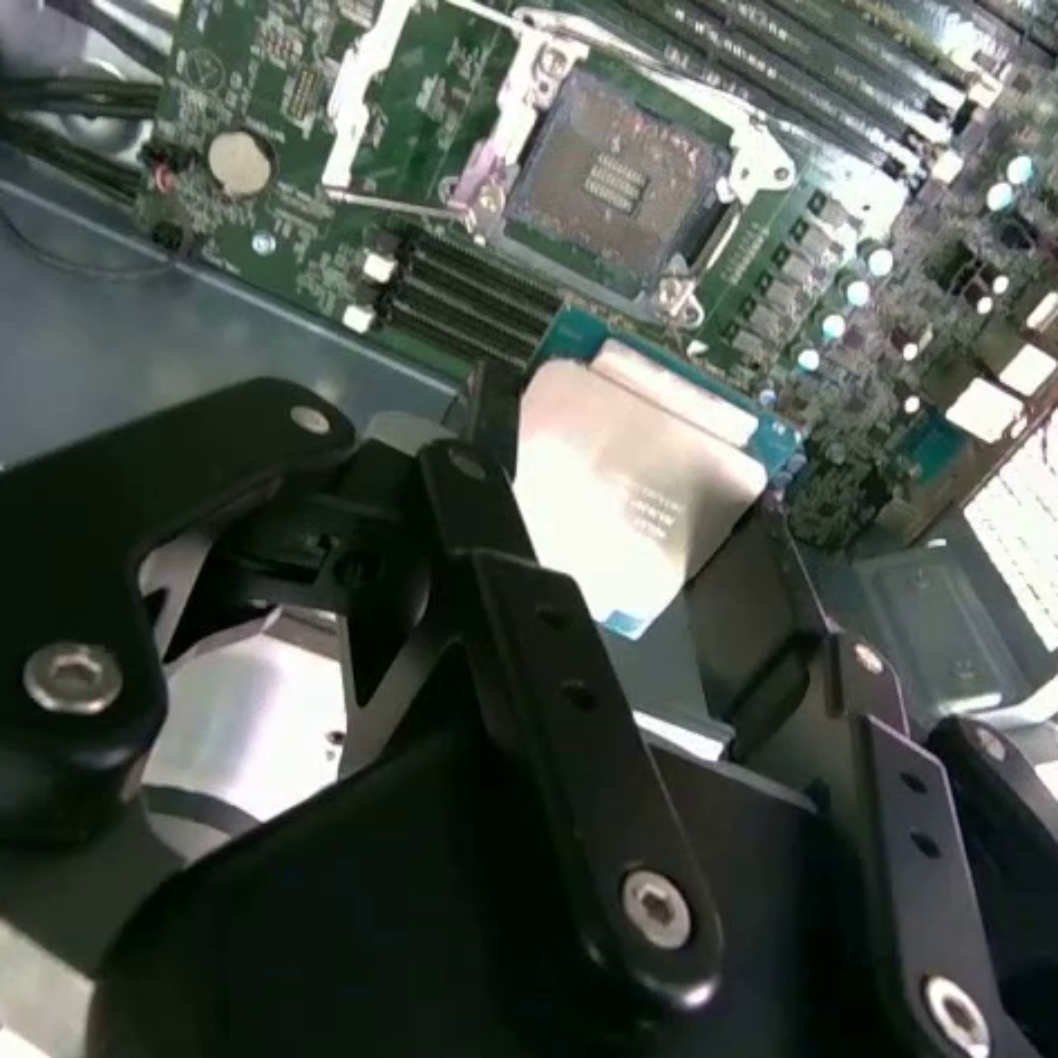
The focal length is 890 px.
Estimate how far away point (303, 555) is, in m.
0.106
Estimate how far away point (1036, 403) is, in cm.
30.5
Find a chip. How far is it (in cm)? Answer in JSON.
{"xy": [616, 177], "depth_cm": 29.1}
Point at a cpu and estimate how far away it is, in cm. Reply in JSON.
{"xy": [634, 479], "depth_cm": 14.8}
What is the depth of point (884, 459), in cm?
35.2
